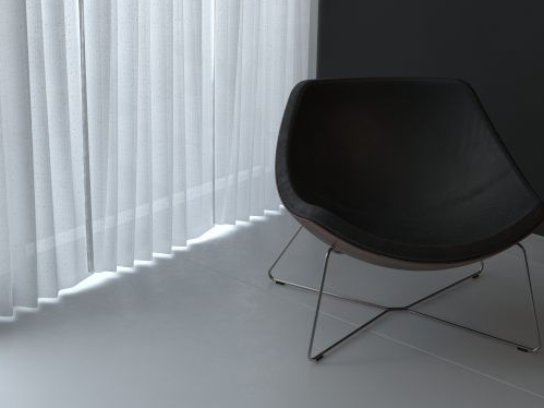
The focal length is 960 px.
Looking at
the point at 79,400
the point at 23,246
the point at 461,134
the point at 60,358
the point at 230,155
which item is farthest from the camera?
the point at 230,155

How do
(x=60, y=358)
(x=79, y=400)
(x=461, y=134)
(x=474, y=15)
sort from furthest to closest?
(x=474, y=15) > (x=461, y=134) > (x=60, y=358) > (x=79, y=400)

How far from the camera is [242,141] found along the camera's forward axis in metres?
3.73

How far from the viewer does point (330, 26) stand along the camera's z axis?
3.88 m

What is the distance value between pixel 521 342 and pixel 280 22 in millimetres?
1503

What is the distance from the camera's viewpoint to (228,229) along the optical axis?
3.78 m

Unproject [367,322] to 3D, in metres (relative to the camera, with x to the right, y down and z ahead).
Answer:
(0.30, 0.36, 3.04)

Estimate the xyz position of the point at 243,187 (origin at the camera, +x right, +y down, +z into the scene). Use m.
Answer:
(-0.11, -0.07, 3.78)

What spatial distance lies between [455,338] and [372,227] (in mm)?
414

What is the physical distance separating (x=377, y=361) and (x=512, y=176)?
73 cm

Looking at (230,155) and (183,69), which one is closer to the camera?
(183,69)

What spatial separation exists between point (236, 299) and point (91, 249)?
518mm

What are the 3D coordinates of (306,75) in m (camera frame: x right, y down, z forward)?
(0.14, -0.52, 3.88)

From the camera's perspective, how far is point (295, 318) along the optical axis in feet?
10.1

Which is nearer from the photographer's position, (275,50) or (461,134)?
(461,134)

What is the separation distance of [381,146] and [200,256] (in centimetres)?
78

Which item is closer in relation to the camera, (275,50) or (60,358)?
(60,358)

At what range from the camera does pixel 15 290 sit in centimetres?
306

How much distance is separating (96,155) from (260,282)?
709 millimetres

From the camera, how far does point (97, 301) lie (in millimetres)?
3154

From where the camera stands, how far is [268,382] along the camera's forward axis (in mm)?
2712

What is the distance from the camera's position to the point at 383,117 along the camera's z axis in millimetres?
3272

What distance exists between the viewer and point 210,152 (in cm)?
359
